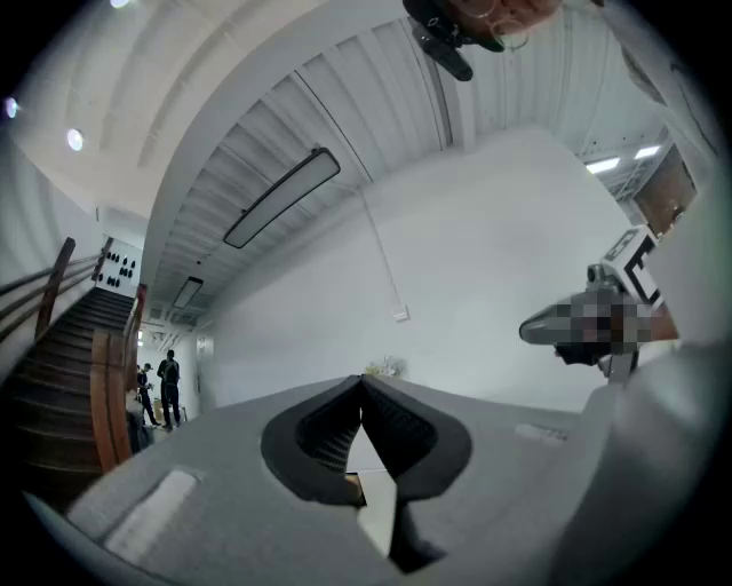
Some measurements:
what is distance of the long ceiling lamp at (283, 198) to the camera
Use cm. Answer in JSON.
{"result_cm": 113.5}

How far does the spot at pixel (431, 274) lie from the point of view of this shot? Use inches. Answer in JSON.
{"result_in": 43.2}

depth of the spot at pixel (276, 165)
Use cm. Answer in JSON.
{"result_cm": 118.8}

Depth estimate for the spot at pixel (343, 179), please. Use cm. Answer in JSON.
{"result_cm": 149.5}

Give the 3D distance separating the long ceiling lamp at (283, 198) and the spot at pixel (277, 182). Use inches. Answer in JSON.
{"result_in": 5.0}

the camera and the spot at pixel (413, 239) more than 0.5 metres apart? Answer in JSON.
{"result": true}

